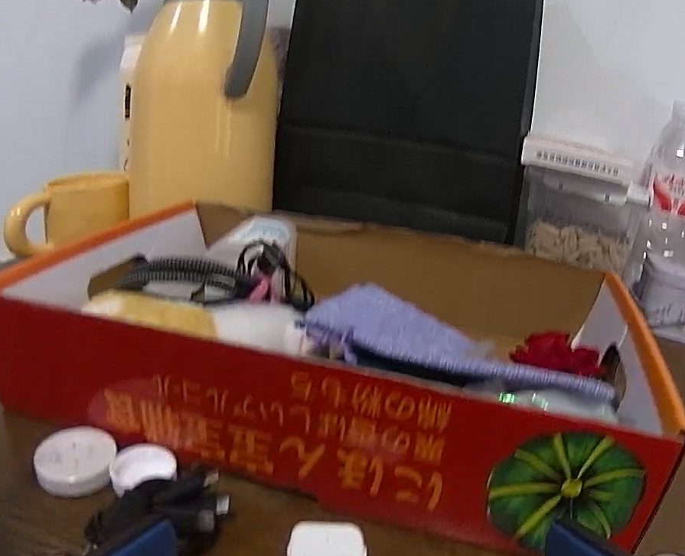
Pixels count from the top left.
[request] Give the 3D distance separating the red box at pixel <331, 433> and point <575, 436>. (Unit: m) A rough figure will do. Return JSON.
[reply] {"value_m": 0.09}
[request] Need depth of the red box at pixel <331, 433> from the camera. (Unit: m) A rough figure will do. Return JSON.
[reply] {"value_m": 0.21}
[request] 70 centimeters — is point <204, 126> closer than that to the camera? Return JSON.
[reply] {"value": true}
